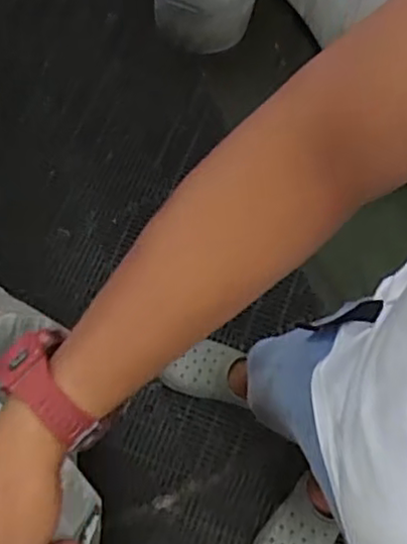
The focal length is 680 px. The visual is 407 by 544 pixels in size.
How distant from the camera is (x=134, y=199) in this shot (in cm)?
149.1

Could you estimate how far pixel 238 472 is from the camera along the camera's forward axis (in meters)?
1.44

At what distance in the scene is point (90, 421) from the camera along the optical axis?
415 millimetres

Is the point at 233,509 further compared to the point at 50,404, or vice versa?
the point at 233,509

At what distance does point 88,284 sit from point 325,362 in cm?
96.8

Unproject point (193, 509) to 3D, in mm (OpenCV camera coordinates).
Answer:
(-20, 476, 1421)

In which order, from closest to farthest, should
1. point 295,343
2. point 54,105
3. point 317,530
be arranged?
point 295,343 < point 317,530 < point 54,105

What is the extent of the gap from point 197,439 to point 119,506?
0.667 feet

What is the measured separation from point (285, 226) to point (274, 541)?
1082 mm

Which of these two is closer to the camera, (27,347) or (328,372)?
(27,347)

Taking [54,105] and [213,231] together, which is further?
[54,105]

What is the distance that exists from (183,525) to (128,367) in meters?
1.08

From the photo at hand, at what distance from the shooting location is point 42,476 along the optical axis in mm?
410

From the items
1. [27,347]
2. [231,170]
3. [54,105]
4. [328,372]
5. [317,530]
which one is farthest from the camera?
[54,105]

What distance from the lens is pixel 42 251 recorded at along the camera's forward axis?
5.091 ft

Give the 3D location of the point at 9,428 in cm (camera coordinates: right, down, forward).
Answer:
(-11.6, 9.3, 41.1)

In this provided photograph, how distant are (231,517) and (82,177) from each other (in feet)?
2.95

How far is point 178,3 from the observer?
1553 mm

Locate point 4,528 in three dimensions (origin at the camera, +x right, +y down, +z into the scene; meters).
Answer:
(-0.116, 0.148, 0.407)

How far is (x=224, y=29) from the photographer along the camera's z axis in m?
1.65

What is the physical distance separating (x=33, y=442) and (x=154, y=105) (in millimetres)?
1565

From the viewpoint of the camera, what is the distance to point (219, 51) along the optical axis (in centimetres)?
175.2

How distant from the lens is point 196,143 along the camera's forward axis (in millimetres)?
1547
